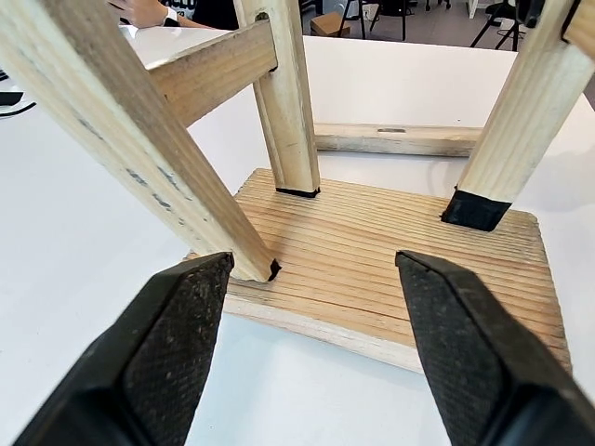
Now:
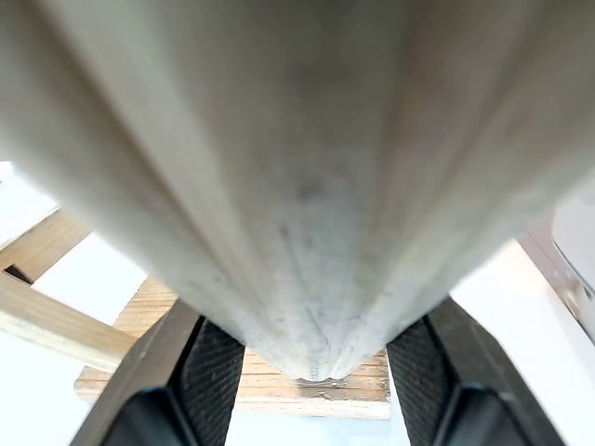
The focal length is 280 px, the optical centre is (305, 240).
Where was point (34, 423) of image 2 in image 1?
[87, 293]
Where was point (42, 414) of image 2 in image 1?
[96, 287]
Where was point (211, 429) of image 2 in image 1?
on the gripper
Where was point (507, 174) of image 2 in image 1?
out of view
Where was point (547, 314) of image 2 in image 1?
out of view
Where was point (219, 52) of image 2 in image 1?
out of view
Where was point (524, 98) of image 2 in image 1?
out of view
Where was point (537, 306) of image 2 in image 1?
out of view
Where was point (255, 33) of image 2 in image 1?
out of view
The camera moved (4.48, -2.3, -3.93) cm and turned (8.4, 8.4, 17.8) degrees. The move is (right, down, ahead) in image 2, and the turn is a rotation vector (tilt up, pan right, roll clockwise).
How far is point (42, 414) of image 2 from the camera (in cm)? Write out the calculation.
In image 1: (96, 287)
Lens distortion: small
With the camera's turn undone = (96, 287) rotated by (-8.4, -8.4, -17.8) degrees = (46, 422)
Parallax in y = 422 - 414 = 8 px, too small to triangulate
Estimated depth ≈ 22.3 cm
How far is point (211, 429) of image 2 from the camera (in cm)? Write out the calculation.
In image 1: it moves with the camera, so can't triangulate
Estimated depth ≈ 6.7 cm
